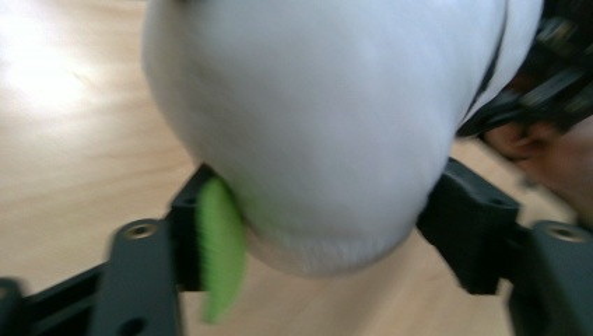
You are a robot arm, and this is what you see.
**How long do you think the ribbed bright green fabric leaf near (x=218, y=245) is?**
3.4 cm.

